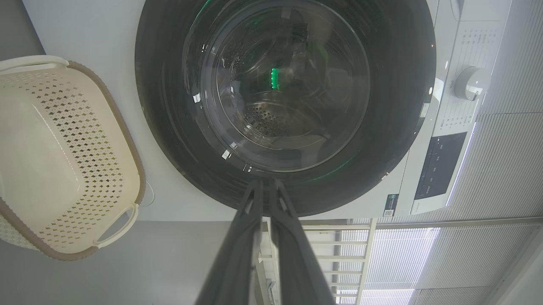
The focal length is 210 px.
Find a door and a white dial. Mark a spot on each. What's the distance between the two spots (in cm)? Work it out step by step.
Door: pixel (394, 85), depth ≈ 34.9 cm
White dial: pixel (471, 82), depth ≈ 37.6 cm
Gap across the image ≈ 16.9 cm
Depth gap = 37.6 − 34.9 = 2.7 cm
Total distance = √(gap across the image² + depth gap²) = √(16.9² + 2.7²) = 17.1 cm
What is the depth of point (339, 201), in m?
0.43
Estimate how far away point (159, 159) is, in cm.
47.7
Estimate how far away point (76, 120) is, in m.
0.42
